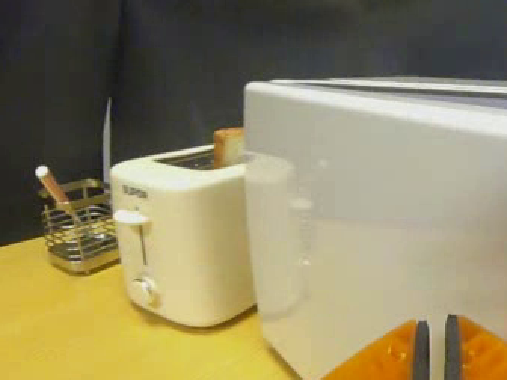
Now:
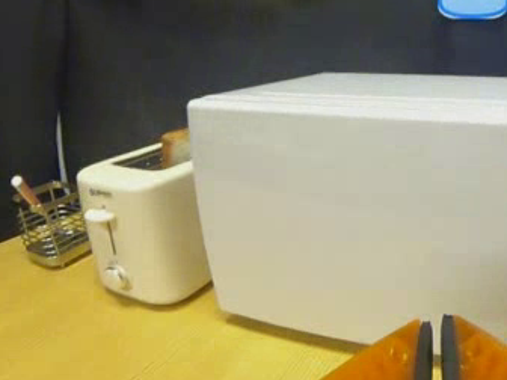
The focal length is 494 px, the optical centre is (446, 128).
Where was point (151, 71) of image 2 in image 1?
[211, 73]
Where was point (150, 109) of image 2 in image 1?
[208, 113]
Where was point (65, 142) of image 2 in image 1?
[113, 142]
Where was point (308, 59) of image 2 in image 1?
[383, 65]
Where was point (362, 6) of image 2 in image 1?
[444, 11]
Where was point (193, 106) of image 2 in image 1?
[249, 92]
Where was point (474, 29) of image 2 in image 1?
out of view
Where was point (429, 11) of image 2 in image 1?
out of view
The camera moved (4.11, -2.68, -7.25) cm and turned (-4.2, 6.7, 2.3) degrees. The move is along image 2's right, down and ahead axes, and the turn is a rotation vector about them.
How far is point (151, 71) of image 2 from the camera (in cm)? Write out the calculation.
Same point in image 1: (211, 73)
Lens distortion: too large to triangulate
Depth ≈ 85.9 cm
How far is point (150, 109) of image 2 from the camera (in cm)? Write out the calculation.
Same point in image 1: (208, 113)
Lens distortion: too large to triangulate
Depth ≈ 87.0 cm
